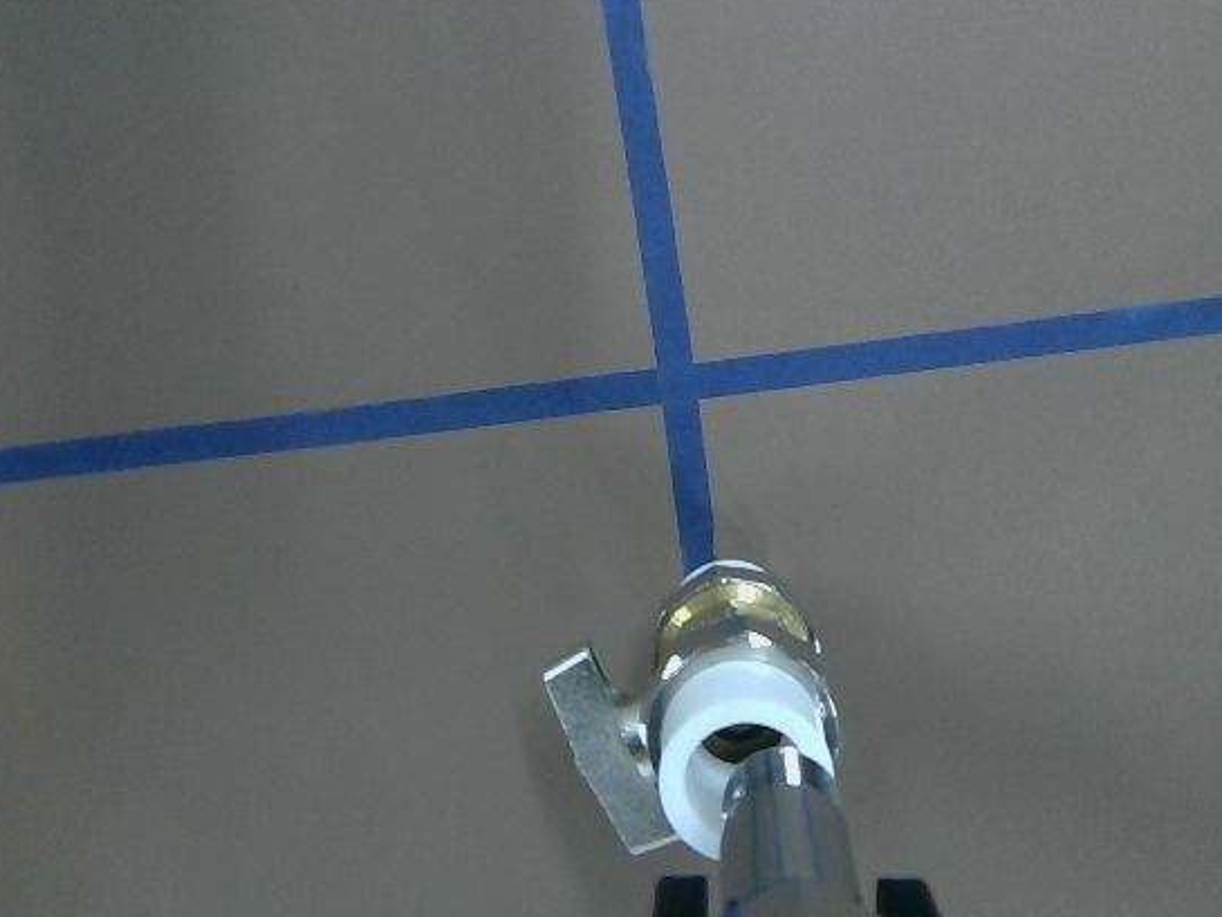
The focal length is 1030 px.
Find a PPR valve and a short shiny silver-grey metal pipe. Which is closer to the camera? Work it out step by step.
PPR valve: pixel (734, 691), depth ≈ 19.9 cm
Short shiny silver-grey metal pipe: pixel (788, 866), depth ≈ 15.3 cm
Compare the depths: 15.3 < 19.9
Answer: short shiny silver-grey metal pipe
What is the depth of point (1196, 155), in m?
0.279
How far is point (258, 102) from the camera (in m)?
0.278
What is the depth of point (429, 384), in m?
0.284
